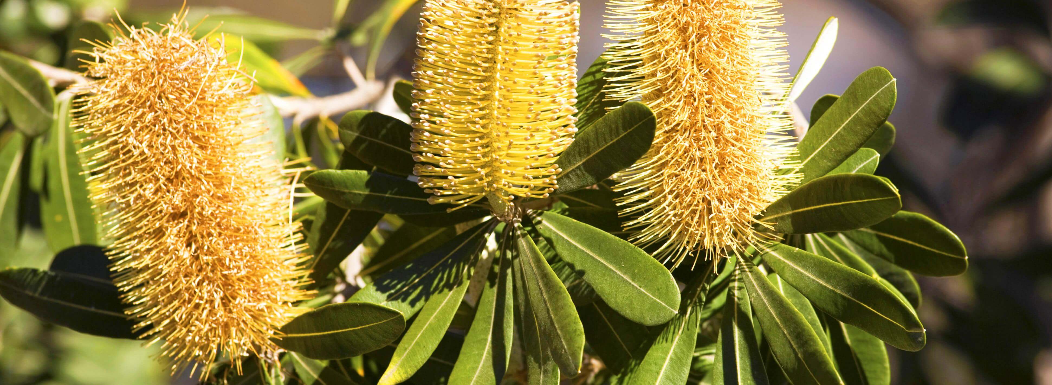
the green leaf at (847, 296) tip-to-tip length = 0.060 m.
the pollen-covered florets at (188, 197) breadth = 0.067 m.
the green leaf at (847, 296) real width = 0.017 m.
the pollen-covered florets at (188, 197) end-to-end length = 0.127 m.
